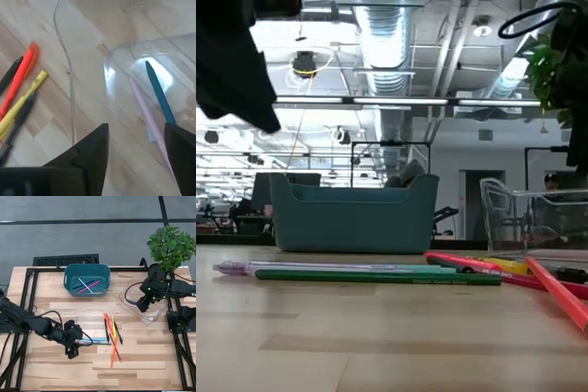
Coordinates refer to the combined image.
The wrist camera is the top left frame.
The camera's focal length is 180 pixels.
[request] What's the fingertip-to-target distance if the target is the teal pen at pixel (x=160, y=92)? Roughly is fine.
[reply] 0.12 m
